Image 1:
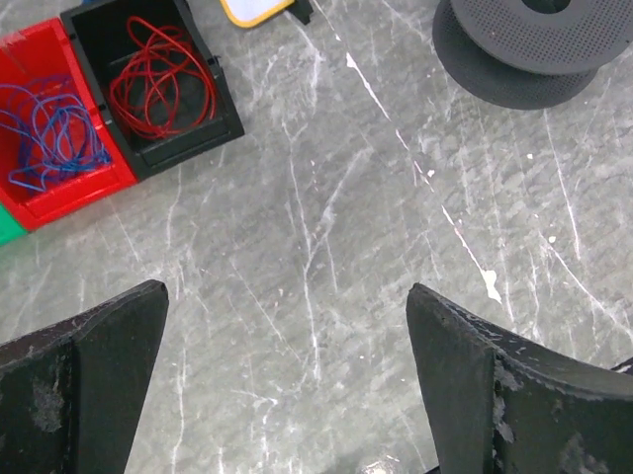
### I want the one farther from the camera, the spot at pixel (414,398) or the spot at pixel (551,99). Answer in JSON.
{"estimate": "spot at pixel (551,99)"}

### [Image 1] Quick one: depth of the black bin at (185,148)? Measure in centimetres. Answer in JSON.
{"estimate_cm": 43.7}

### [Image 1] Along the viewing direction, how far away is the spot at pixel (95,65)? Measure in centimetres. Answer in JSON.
{"estimate_cm": 42.9}

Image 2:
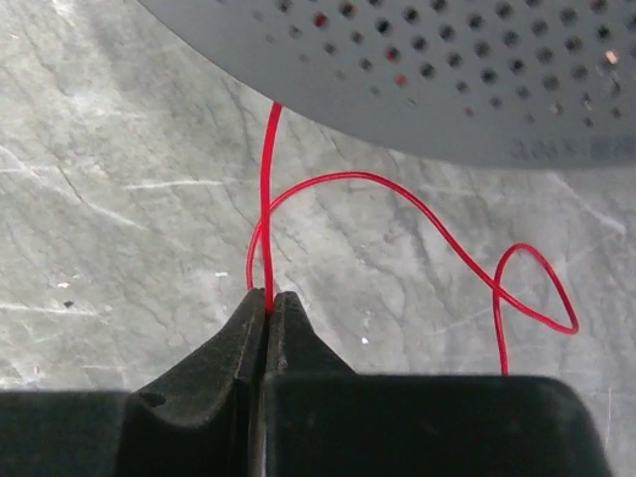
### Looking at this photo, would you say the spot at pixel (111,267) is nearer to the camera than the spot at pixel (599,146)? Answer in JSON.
{"estimate": false}

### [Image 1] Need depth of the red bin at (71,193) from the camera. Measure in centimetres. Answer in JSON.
{"estimate_cm": 41.4}

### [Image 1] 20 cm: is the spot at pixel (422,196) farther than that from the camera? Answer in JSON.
{"estimate": true}

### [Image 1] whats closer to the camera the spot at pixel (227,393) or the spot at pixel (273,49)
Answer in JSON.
{"estimate": "spot at pixel (227,393)"}

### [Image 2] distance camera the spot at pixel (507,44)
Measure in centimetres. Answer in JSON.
{"estimate_cm": 8.7}

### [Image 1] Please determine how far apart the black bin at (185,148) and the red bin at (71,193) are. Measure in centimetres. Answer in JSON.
{"estimate_cm": 12.0}

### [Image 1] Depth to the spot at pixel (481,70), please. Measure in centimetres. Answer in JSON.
{"estimate_cm": 48.3}

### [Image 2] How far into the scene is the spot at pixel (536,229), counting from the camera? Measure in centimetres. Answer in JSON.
{"estimate_cm": 17.3}

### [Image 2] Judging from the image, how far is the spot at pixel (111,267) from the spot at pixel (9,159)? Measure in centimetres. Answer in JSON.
{"estimate_cm": 4.8}

